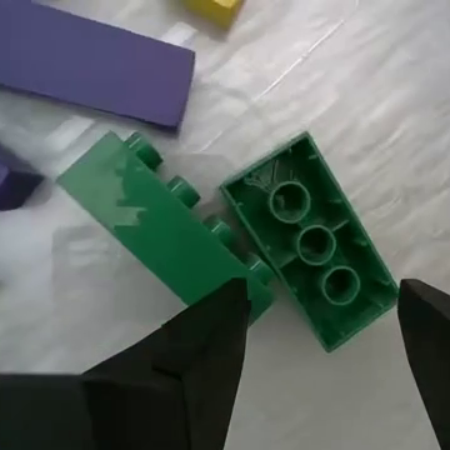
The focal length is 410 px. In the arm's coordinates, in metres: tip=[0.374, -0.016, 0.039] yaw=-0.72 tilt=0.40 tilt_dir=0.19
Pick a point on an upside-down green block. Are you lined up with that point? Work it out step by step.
Upside-down green block: at (309, 244)
Spot straight below the gripper: (289, 286)
Error right in the picture ≈ 0.007 m
Error up in the picture ≈ 0.014 m
Picture right, in the arm's axes = (cos(yaw), sin(yaw)) = (cos(-0.72), sin(-0.72)) = (0.752, -0.659)
Picture up, in the arm's axes = (-sin(yaw), cos(yaw)) = (0.659, 0.752)
Move = error right × picture right + error up × picture up = 0.007 × (0.752, -0.659) + 0.014 × (0.659, 0.752) = (0.014, 0.006) m
Goal = tip + move = (0.374, -0.016) + (0.014, 0.006) = (0.388, -0.010) m
Length of the move = √(0.014² + 0.006²) = 0.015 m
Lined up (within 0.02 m)? 0.015 < 0.02, so yes
